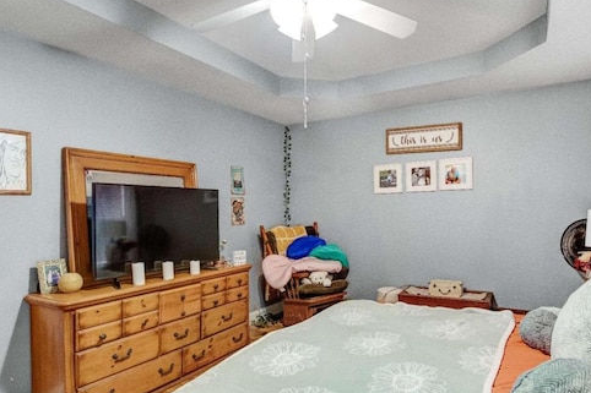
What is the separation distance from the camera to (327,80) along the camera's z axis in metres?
4.22

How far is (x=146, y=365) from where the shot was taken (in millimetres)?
2883

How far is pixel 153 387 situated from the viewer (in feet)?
9.60

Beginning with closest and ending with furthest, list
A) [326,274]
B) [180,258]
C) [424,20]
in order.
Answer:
[424,20]
[180,258]
[326,274]

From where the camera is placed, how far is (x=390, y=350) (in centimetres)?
188

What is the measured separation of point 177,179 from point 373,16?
232cm

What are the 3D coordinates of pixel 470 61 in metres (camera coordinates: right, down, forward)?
(1.53, -1.18, 3.52)

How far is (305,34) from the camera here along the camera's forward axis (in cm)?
220

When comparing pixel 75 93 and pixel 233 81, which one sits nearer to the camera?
pixel 75 93

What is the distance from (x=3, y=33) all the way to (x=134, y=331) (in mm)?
2065

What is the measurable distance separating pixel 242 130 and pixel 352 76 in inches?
52.9

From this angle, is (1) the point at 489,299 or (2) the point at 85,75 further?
(1) the point at 489,299

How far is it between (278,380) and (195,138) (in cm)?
287

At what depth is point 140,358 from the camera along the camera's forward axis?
2848 mm

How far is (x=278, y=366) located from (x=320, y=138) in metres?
3.64

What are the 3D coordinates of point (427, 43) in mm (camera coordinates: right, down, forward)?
(1073, -1245, 3285)

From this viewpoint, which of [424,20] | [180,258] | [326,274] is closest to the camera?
[424,20]

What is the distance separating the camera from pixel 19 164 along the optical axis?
268 cm

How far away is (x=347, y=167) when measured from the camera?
15.9 ft

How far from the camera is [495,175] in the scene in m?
4.02

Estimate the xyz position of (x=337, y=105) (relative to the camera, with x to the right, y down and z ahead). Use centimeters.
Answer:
(46, -98, 443)

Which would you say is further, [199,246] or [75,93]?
[199,246]

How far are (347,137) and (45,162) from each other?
3103mm
